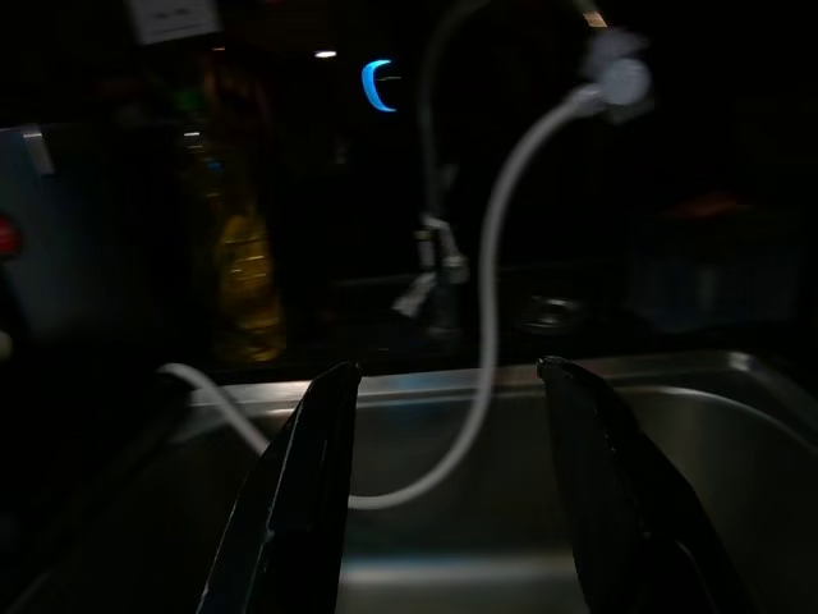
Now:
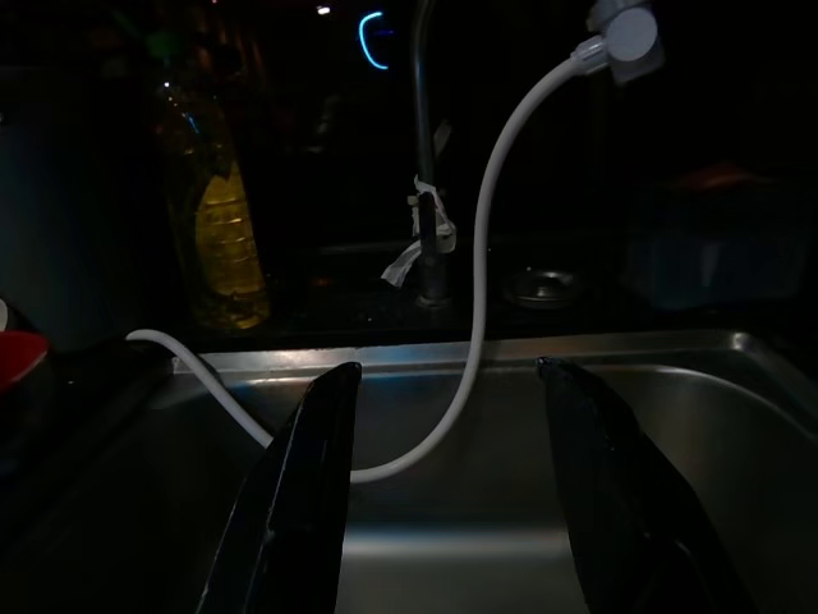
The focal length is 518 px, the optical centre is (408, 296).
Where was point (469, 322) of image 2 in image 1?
[480, 349]
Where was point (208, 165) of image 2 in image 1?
[228, 207]
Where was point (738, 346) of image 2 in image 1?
[739, 366]
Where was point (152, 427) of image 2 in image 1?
[177, 458]
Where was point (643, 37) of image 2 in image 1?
[637, 83]
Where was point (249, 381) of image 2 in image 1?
[269, 411]
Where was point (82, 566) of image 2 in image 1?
[114, 593]
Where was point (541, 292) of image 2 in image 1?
[549, 319]
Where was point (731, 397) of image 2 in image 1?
[735, 415]
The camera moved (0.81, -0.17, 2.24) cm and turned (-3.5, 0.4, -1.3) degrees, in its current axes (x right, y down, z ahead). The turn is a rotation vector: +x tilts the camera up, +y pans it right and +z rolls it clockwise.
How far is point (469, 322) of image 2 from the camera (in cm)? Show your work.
Same point in image 1: (480, 349)
Lens distortion: small
Without the rotation = (480, 349) rotated by (3.5, -0.4, 1.3) degrees = (475, 319)
Shift in x = 475 - 469 = 6 px, too small to triangulate
Depth by eye: about 47.5 cm
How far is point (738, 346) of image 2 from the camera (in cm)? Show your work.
Same point in image 1: (739, 366)
Lens distortion: small
Without the rotation = (739, 366) rotated by (3.5, -0.4, 1.3) degrees = (730, 341)
Shift in x = 730 - 738 = -8 px, too small to triangulate
Depth by eye: about 43.5 cm
